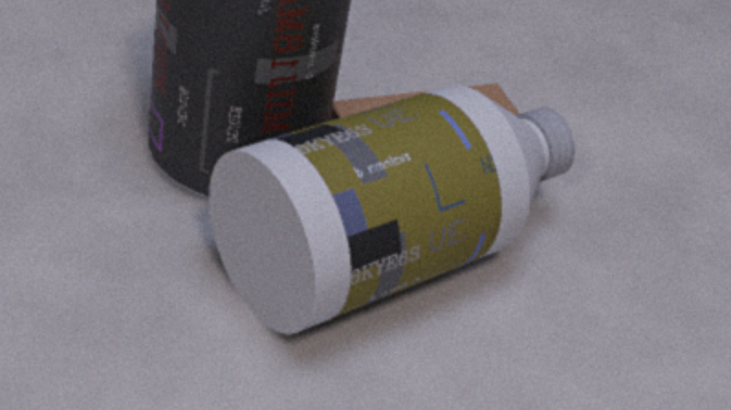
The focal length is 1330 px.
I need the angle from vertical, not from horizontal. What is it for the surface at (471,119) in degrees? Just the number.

80

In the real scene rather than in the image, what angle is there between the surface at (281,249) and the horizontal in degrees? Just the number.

90

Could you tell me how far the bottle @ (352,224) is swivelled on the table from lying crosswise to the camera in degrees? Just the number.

36

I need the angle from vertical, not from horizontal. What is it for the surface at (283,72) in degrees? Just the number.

0

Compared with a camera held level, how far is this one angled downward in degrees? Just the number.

40

